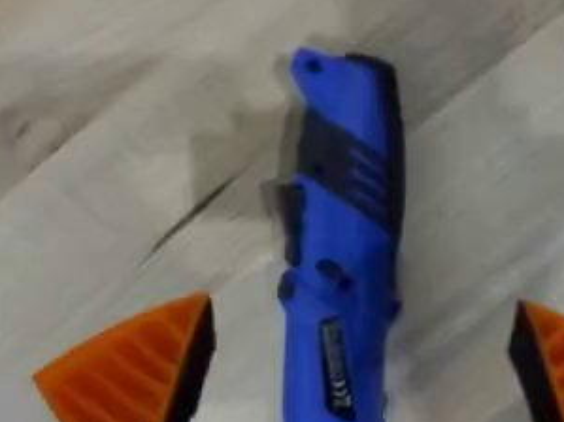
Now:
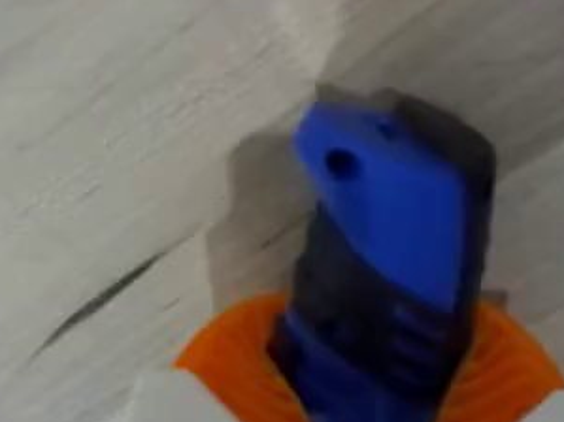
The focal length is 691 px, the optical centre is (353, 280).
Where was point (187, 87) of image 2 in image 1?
[252, 72]
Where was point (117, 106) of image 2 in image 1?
[213, 85]
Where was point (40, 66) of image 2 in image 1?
[173, 64]
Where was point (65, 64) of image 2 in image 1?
[187, 62]
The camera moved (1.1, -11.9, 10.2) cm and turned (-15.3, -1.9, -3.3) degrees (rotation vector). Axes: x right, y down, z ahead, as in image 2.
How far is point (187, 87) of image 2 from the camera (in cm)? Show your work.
In image 1: (252, 72)
Lens distortion: small
Without the rotation = (252, 72) rotated by (15.3, 1.9, 3.3) degrees = (283, -157)
Disparity in y = -157 - 87 = -244 px
Pixels from centre = -157 - 280 = -437 px
Depth = (focal length * move down - pixels from centre * move ahead) / disparity = (691 * (-11.9) - (-437) * 10.2) / (-244) = (-8222.9 - (-4457.4)) / (-244) = -3765.5 / (-244) = 15.4 cm
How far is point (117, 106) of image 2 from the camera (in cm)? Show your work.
In image 1: (213, 85)
Lens distortion: small
Without the rotation = (213, 85) rotated by (15.3, 1.9, 3.3) degrees = (239, -142)
Disparity in y = -142 - 106 = -248 px
Pixels from centre = -142 - 280 = -422 px
Depth = (focal length * move down - pixels from centre * move ahead) / disparity = (691 * (-11.9) - (-422) * 10.2) / (-248) = (-8222.9 - (-4304.4)) / (-248) = -3918.5 / (-248) = 15.8 cm
